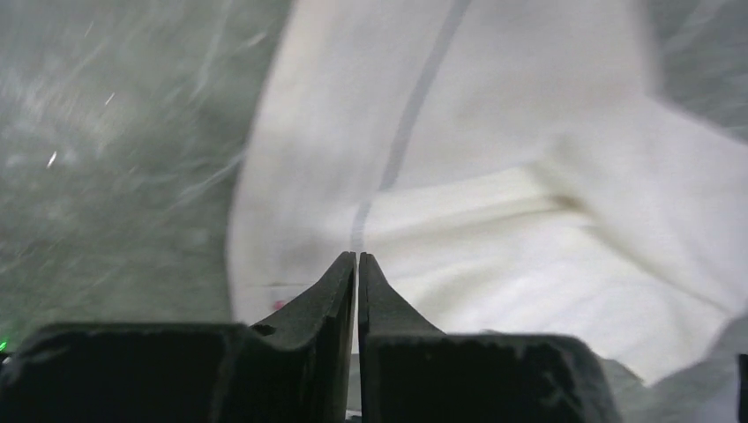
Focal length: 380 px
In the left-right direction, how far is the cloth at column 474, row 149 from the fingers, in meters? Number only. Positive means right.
0.063

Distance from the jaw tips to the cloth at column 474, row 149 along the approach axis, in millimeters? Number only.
87

